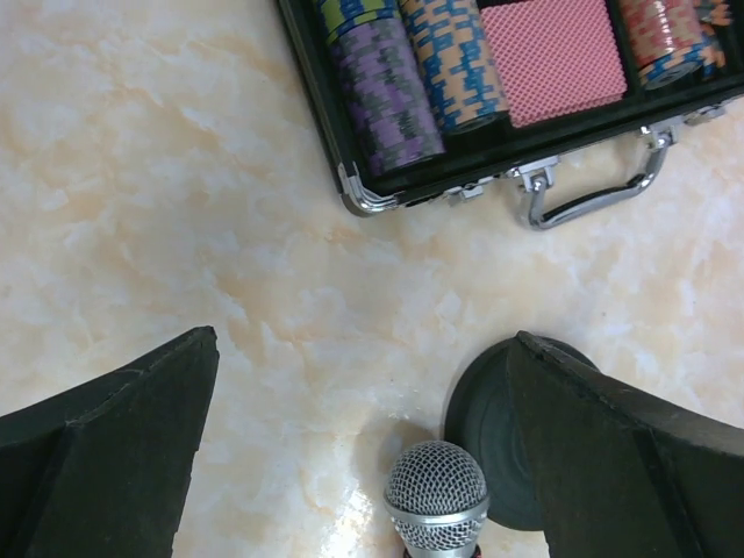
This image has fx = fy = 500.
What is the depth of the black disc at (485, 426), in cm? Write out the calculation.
True size: about 9.1 cm
Edges: (475, 360), (500, 523)
Size in the image = sqrt((500 - 475)^2 + (523 - 360)^2) = 165 px
Distance from the camera = focal length * true size / size in the image = 500 * 9.1 / 165 = 27.6 cm
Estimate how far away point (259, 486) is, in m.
0.25
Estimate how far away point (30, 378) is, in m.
0.22
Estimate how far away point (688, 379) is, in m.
0.33
